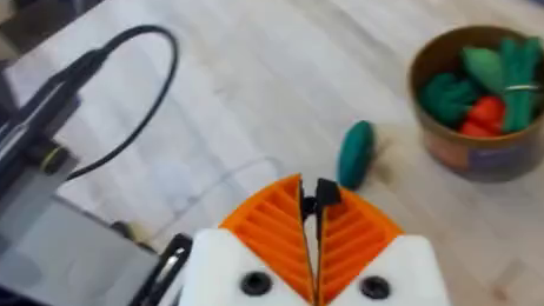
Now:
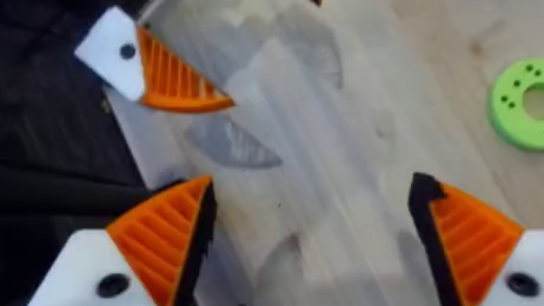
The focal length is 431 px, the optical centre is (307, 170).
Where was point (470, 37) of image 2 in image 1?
[489, 283]
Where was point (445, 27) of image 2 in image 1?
[461, 277]
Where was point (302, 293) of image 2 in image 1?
out of view
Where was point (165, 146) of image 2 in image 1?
out of view
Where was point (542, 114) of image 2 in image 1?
out of view
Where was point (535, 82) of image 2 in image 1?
out of view
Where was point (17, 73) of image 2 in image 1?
out of view
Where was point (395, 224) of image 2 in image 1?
out of view
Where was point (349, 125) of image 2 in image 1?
out of view
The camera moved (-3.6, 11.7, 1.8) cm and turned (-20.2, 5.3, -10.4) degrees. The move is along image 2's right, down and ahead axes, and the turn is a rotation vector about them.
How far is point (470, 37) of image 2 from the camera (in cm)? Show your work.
Same point in image 1: (489, 283)
Lens distortion: small
Without the rotation = (489, 283) rotated by (20.2, -5.3, 10.4) degrees = (429, 153)
Disparity in y = 153 − 37 = 116 px
Pixels from centre = 153 − 170 = -17 px
Depth = (focal length × move down − pixels from centre × move ahead) / disparity = (431 × 11.7 − (-17) × 1.8) / 116 = (5042.7 − (-30.6)) / 116 = 5073.3 / 116 = 43.7 cm
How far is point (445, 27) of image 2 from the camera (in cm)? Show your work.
Same point in image 1: (461, 277)
Lens distortion: small
Without the rotation = (461, 277) rotated by (20.2, -5.3, 10.4) degrees = (406, 144)
Disparity in y = 144 − 27 = 117 px
Pixels from centre = 144 − 170 = -26 px
Depth = (focal length × move down − pixels from centre × move ahead) / disparity = (431 × 11.7 − (-26) × 1.8) / 117 = (5042.7 − (-46.8)) / 117 = 5089.5 / 117 = 43.5 cm
